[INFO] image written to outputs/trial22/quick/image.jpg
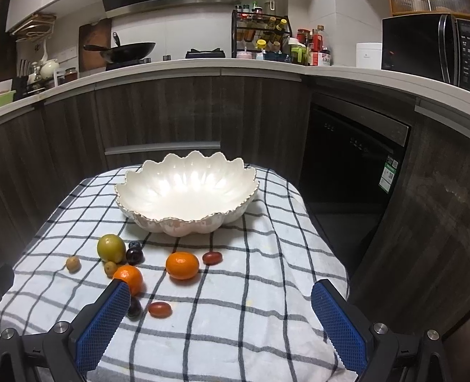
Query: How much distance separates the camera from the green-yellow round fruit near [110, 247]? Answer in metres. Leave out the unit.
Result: 0.285
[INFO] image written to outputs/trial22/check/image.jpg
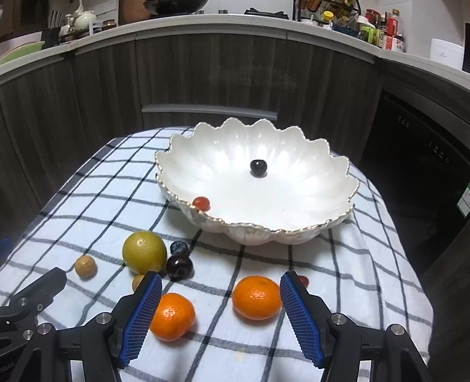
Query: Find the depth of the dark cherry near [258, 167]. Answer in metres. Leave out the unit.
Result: 0.356
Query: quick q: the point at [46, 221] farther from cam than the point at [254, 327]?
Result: yes
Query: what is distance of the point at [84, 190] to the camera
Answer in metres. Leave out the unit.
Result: 0.314
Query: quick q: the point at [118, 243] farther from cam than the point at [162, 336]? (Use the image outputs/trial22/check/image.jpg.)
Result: yes
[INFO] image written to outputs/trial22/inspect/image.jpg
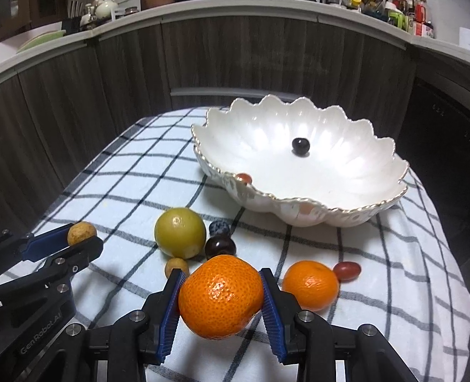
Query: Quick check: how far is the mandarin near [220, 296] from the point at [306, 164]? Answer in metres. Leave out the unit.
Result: 0.268
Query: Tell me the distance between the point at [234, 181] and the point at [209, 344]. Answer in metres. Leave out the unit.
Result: 0.133
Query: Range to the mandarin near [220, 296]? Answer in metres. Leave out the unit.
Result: 0.083
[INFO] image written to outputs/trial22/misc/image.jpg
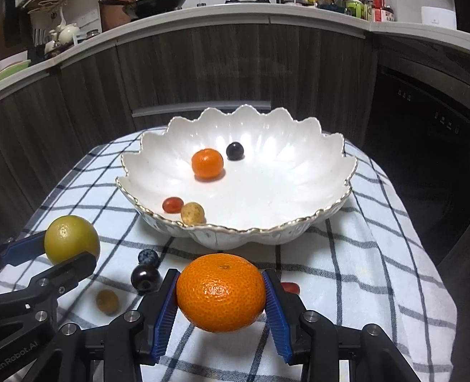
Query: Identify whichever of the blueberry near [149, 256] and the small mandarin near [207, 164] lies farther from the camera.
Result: small mandarin
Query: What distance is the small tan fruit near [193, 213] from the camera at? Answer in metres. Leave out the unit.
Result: 0.223
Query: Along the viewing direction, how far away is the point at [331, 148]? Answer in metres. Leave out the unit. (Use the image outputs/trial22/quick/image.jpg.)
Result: 0.755
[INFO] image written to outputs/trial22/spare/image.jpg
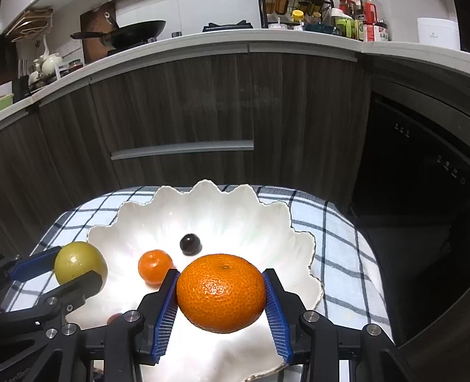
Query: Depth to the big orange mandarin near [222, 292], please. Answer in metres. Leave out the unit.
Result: 0.088
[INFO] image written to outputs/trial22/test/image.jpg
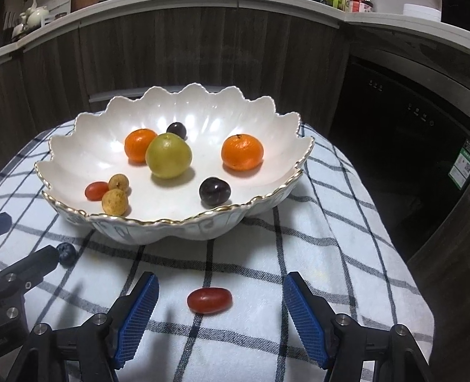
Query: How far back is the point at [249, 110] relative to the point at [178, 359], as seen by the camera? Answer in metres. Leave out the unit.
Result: 0.186
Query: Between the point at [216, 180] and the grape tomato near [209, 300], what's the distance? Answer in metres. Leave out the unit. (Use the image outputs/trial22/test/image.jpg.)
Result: 0.104
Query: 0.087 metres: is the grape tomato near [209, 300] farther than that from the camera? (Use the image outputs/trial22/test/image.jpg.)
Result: yes
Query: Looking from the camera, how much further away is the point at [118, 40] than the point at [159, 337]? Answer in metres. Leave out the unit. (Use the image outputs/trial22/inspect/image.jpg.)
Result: 0.651
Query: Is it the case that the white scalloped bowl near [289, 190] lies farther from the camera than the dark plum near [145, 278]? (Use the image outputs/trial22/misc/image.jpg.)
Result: yes
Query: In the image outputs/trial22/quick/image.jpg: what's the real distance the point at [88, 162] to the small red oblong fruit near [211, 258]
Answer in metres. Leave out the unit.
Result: 1.016
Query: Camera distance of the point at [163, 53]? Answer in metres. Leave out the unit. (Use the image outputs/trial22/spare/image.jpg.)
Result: 0.589
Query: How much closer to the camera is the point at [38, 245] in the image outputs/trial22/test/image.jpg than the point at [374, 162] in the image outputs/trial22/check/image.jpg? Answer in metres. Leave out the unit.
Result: 0.597
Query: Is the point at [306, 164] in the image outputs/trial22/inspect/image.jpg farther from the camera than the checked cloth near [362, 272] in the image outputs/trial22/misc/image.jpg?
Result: yes
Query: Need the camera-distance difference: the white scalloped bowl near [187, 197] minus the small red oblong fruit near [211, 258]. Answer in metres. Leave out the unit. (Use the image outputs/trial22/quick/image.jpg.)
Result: 0.158
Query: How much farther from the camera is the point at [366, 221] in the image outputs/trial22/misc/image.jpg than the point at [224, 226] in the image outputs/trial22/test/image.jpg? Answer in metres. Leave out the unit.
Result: 0.099
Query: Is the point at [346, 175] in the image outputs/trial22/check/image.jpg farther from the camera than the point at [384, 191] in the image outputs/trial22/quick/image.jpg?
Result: no
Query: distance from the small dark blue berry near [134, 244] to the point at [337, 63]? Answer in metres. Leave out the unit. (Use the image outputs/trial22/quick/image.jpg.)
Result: 1.130
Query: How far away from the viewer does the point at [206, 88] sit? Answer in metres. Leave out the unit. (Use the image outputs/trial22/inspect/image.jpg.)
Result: 0.835
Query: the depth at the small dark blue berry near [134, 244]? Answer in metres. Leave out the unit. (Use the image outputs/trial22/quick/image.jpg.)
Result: 0.328
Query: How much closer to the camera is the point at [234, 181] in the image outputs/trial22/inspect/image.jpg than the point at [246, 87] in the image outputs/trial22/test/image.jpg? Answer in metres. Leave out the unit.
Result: 0.558
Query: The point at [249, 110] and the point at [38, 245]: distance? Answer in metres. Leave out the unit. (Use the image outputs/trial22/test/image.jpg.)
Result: 0.303
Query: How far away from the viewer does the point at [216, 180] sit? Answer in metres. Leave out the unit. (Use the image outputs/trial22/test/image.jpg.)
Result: 0.196
